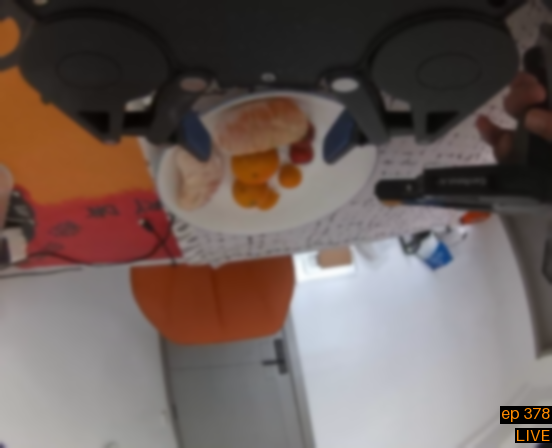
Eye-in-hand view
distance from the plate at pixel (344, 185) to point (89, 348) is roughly 0.99 m
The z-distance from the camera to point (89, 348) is 0.69 m.
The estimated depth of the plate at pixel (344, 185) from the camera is 0.27 m.
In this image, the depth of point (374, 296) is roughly 1.70 m.
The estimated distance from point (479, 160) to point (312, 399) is 1.64 m.
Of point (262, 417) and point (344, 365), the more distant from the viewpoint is point (344, 365).
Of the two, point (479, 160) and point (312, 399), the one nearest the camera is point (479, 160).
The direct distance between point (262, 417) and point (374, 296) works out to 1.14 m.
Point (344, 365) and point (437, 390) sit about 0.90 m from each other.
